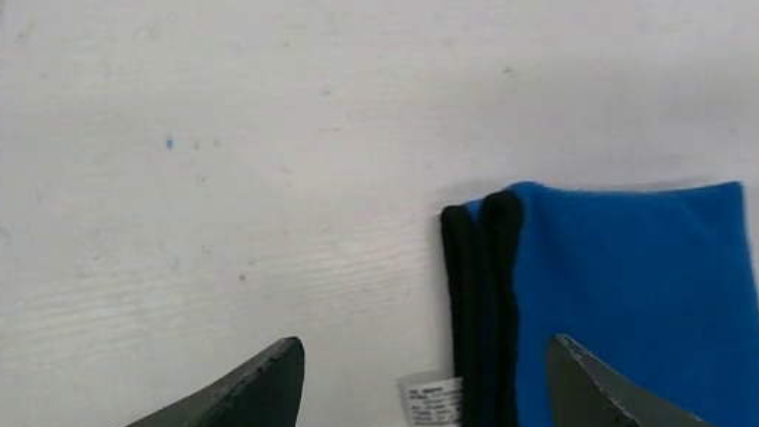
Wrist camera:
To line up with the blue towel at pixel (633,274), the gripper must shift right.
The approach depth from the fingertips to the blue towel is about 78mm.
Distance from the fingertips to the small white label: 104mm.
